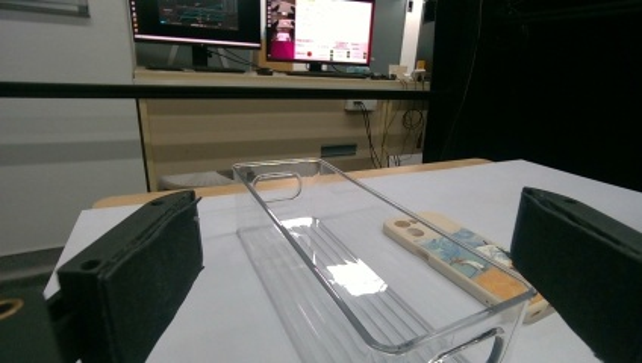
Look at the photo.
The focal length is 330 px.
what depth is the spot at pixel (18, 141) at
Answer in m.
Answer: 1.130 m
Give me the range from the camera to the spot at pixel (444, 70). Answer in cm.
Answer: 154.3 cm
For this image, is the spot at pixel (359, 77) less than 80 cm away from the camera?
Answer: No
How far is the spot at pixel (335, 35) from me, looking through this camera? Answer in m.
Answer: 1.888 m
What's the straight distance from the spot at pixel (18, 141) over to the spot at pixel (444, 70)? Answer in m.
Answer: 1.724 m
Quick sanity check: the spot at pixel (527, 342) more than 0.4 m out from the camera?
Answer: No
